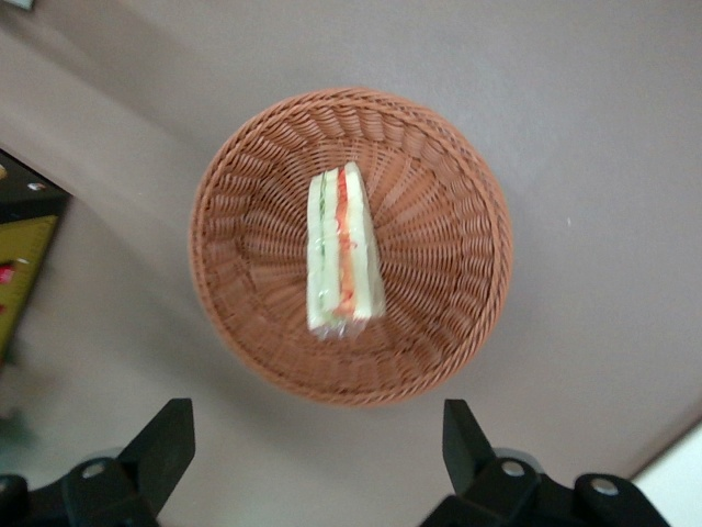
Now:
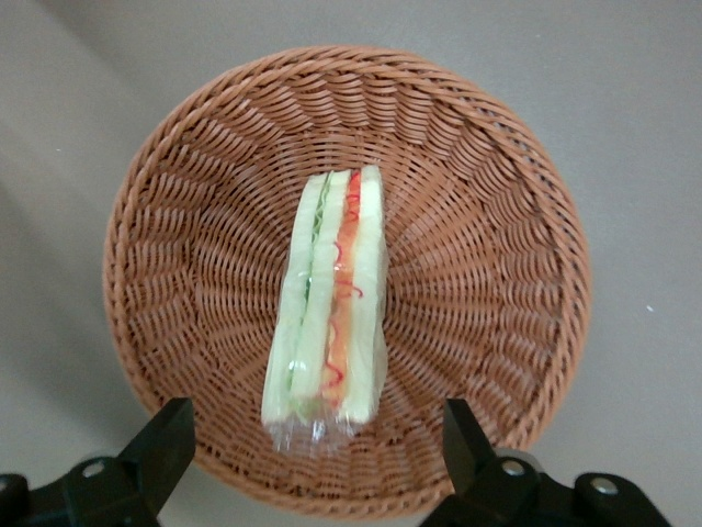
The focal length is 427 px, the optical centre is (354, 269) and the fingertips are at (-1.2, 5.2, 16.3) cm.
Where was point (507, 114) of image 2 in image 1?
[430, 114]
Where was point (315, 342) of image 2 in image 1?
[332, 278]
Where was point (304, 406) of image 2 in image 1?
[332, 315]
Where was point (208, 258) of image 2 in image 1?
[255, 247]
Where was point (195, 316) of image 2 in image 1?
[254, 289]
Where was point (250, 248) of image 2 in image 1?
[282, 234]
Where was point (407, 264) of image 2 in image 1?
[389, 223]
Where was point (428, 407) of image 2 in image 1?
[426, 321]
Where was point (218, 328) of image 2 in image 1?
[271, 294]
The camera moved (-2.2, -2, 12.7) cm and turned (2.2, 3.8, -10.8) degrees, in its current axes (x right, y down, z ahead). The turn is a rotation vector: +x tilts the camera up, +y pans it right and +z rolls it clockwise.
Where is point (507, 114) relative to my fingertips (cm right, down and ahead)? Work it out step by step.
Same point in image 1: (430, 114)
Lens distortion: small
Without the rotation = (430, 114) rotated by (-2.2, -3.8, 10.8) degrees = (426, 148)
Shift in x = 426 − 507 = -81 px
Pixels from centre = 426 − 354 = 72 px
Depth = (focal length × move right − pixels from centre × move ahead) / shift = (427 × (-2.2) − 72 × 12.7) / (-81) = (-939.4 − 914.4) / (-81) = -1853.8 / (-81) = 22.9 cm
Right of the camera = (x − centre x) × depth / focal length = (507 − 354) × 22.9 / 427 = 8.2 cm
Down from the camera = (y − centre y) × depth / focal length = (114 − 269) × 22.9 / 427 = -8.3 cm
Offset = (right, down, depth) − fingertips = (8.2, -8.3, 22.9) − (-1.2, 5.2, 16.3) = (9.4, -13.5, 6.6) cm
Would closing now pinch that exact spot? no
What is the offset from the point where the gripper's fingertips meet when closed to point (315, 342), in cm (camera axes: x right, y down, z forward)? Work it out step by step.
Same point in image 1: (332, 278)
Lens distortion: small
Without the rotation = (332, 278) rotated by (-2.2, -3.8, 10.8) degrees = (301, 287)
Shift in y = 287 − 342 = -55 px
Pixels from centre = 287 − 269 = 18 px
Depth = (focal length × move down − pixels from centre × move ahead) / shift = (427 × (-2) − 18 × 12.7) / (-55) = (-854 − 228.6) / (-55) = -1082.6 / (-55) = 19.7 cm
Right of the camera = (x − centre x) × depth / focal length = (315 − 354) × 19.7 / 427 = -1.8 cm
Down from the camera = (y − centre y) × depth / focal length = (342 − 269) × 19.7 / 427 = 3.4 cm
Offset = (right, down, depth) − fingertips = (-1.8, 3.4, 19.7) − (-1.2, 5.2, 16.3) = (-0.6, -1.8, 3.4) cm
Would closing now pinch that exact spot? no
